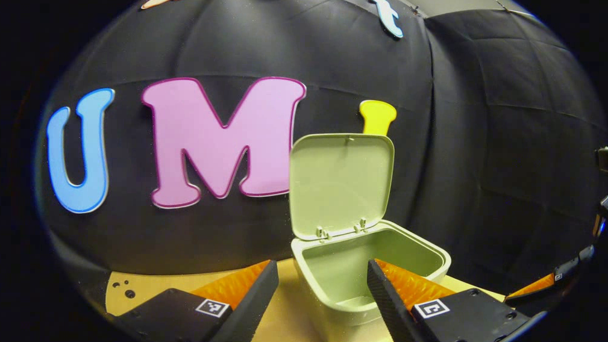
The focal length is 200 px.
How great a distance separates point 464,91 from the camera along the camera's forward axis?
539 millimetres

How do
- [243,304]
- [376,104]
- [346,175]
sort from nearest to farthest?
[243,304]
[346,175]
[376,104]

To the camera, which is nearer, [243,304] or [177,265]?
[243,304]

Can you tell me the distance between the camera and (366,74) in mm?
466

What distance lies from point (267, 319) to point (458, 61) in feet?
4.169

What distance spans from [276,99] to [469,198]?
2.767 ft

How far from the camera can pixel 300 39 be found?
368mm

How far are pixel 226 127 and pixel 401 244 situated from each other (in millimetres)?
412

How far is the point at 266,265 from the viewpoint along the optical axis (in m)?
0.129

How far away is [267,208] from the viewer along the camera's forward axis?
0.451 meters

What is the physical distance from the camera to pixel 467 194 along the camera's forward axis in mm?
596

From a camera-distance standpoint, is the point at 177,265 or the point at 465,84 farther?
the point at 465,84

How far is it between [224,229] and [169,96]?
358 mm

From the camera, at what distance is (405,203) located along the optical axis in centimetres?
71.3

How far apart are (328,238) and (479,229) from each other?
776 mm

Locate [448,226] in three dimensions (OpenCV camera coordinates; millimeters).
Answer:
(652, 286, 665)

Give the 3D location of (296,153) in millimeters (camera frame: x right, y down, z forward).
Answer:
(-11, -28, 274)

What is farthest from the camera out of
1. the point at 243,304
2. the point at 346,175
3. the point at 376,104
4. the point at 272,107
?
the point at 376,104

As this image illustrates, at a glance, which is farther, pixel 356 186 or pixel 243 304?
pixel 356 186

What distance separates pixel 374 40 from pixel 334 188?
569 mm

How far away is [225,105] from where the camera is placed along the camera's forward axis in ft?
1.114

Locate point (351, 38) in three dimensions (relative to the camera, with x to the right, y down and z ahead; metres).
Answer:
(0.126, -0.443, 0.424)

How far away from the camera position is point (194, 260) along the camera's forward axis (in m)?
0.408
